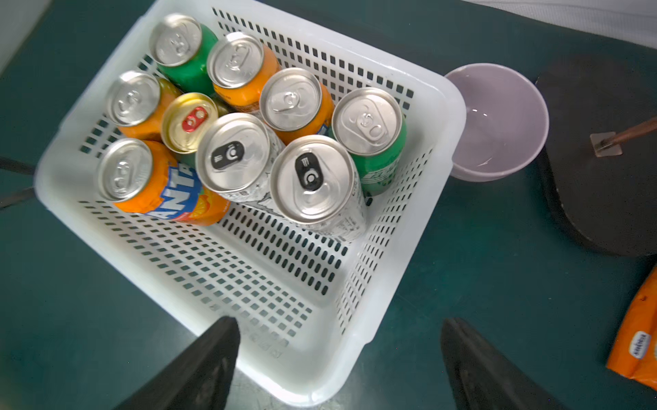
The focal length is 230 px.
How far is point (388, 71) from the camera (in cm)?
21.2
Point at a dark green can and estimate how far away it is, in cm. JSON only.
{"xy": [181, 43], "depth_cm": 22.4}
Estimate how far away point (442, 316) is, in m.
0.254
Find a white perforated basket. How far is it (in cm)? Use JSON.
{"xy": [306, 289], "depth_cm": 27.1}
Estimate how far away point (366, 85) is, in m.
0.228
